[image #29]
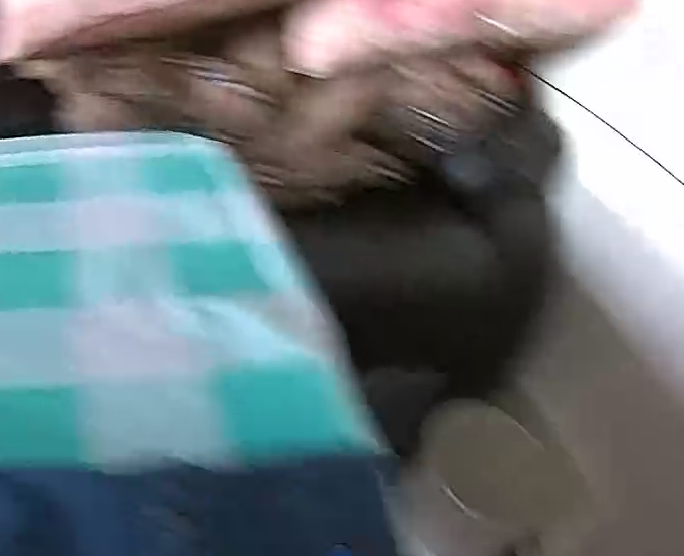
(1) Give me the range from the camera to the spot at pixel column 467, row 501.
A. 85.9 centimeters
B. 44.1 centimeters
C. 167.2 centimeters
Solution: A
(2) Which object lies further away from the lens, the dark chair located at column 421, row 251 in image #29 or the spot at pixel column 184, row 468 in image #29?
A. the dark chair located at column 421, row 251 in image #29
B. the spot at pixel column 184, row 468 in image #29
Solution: A
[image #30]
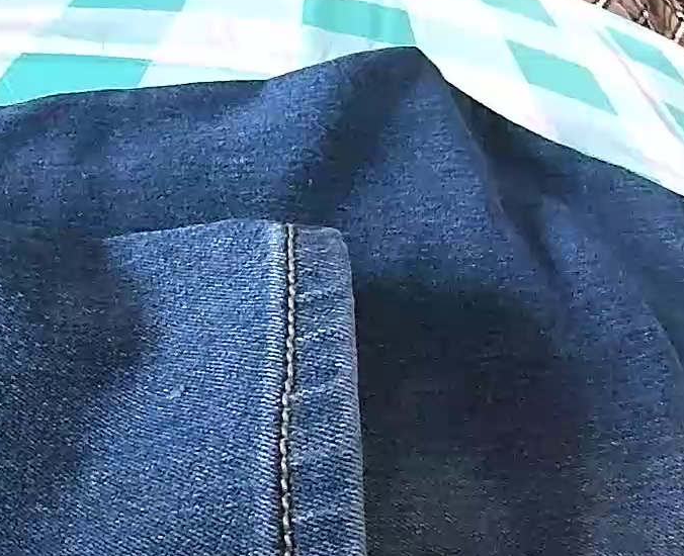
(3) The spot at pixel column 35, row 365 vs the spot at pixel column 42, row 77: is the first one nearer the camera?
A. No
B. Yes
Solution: B
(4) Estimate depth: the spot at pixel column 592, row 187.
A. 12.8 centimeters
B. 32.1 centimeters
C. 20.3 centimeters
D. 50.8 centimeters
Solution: C
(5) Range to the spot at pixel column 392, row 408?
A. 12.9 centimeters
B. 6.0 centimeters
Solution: A
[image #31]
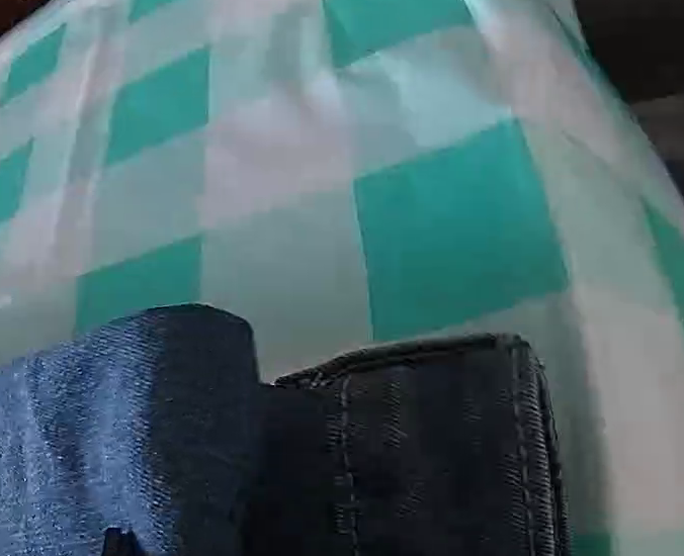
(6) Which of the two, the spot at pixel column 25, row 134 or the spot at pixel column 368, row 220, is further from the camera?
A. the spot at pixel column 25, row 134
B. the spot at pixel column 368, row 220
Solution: A
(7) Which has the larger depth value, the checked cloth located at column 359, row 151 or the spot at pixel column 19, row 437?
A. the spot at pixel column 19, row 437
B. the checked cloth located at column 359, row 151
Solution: B
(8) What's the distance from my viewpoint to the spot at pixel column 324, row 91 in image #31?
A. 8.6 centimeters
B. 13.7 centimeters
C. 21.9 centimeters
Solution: C
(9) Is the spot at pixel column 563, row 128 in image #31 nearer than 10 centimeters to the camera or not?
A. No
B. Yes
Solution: A
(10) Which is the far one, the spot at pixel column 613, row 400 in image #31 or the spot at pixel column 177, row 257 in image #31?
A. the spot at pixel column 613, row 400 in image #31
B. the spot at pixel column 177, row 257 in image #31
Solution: B
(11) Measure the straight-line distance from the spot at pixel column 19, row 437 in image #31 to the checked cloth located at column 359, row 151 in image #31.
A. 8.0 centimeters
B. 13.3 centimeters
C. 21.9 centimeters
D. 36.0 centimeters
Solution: B
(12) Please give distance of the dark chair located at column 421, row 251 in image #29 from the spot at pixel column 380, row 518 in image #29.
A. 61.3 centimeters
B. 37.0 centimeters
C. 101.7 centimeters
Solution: A
